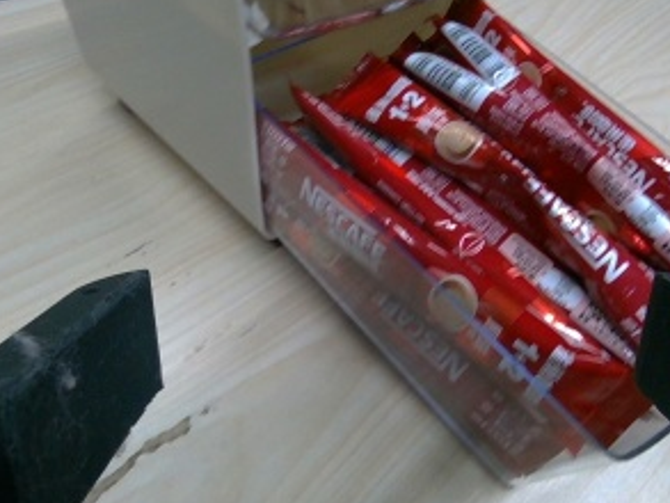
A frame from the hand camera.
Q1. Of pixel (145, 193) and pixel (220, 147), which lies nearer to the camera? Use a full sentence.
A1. Measured from the camera, the closer of pixel (145, 193) and pixel (220, 147) is pixel (220, 147).

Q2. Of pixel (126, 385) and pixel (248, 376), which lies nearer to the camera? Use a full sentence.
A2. Measured from the camera, the closer of pixel (126, 385) and pixel (248, 376) is pixel (126, 385).

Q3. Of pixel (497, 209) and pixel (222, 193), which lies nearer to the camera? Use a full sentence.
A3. Measured from the camera, the closer of pixel (497, 209) and pixel (222, 193) is pixel (497, 209).

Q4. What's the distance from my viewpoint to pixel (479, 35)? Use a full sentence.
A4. Pixel (479, 35) appears at a camera distance of 20.6 centimetres.

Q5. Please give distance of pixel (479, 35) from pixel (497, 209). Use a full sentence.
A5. The distance from pixel (479, 35) to pixel (497, 209) is 8.6 centimetres.

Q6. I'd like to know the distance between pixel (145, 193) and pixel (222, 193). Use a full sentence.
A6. The direct distance between pixel (145, 193) and pixel (222, 193) works out to 5.2 centimetres.

